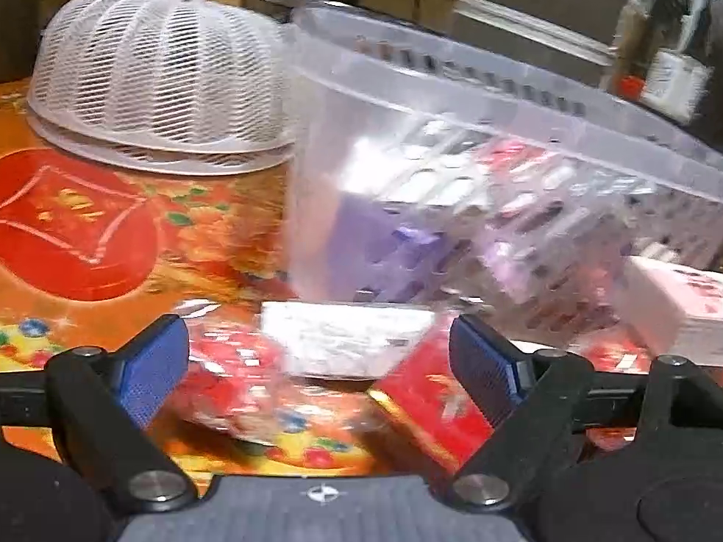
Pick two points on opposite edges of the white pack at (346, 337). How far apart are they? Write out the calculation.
Actual size: about 3.2 cm
Opposite edges: (345, 379), (347, 304)
Size in the image = sqrt((347 - 345)^2 + (379 - 304)^2) = 75 px
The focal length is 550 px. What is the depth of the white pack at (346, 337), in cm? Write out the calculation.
Distance from the camera = focal length * actual size / size in the image = 550 * 3.2 / 75 = 23.5 cm
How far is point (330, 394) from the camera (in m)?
0.222
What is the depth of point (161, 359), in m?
0.120
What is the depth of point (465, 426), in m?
0.163
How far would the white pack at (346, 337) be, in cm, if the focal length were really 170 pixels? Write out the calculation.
Distance from the camera = focal length * actual size / size in the image = 170 * 3.2 / 75 = 7.3 cm
